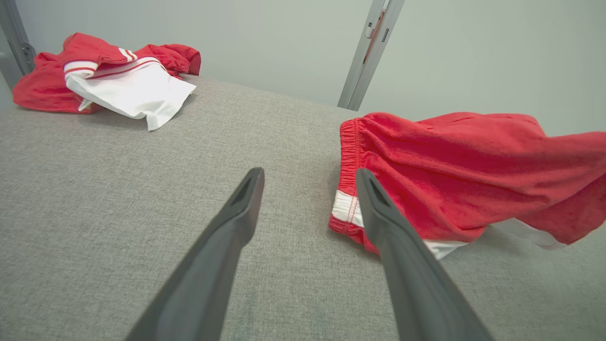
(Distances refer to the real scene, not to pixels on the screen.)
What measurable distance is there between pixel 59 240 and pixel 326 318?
0.20 meters

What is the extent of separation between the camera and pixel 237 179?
0.759 ft

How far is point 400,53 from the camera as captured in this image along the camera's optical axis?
2.217 ft

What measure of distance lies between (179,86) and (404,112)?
2.296 ft

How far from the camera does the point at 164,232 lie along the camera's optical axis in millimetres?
177

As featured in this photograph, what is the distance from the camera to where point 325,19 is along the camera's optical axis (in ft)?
2.05

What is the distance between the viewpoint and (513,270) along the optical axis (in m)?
0.23

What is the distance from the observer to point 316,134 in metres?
0.33

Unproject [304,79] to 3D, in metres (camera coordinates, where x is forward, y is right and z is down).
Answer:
(0.722, 0.003, -0.257)

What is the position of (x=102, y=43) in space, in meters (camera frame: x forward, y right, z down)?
(0.278, -0.251, -0.149)

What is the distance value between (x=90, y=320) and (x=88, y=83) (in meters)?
0.22

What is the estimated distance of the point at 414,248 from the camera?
0.07 m

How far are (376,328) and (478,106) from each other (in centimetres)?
86.7

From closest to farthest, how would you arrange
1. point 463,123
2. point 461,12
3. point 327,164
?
point 463,123 → point 327,164 → point 461,12

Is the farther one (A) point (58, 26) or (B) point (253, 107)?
(A) point (58, 26)

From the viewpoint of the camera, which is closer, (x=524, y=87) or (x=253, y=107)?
(x=253, y=107)

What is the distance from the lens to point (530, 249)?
0.26 m

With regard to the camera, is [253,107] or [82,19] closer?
[253,107]

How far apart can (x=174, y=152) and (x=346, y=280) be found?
0.677 feet

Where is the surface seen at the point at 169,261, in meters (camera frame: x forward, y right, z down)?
(0.163, -0.095, 0.071)

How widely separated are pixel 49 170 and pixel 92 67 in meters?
0.11

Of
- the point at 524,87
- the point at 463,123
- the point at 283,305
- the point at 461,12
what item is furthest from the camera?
the point at 524,87

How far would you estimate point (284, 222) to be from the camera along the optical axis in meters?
0.21
